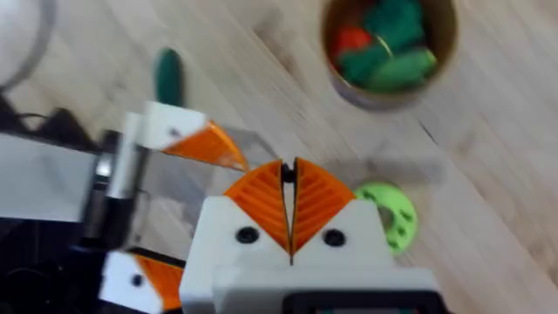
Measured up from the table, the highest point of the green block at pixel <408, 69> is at 10.1 cm.
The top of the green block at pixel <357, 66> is 8.9 cm above the table.
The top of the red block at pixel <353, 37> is 7.5 cm above the table.
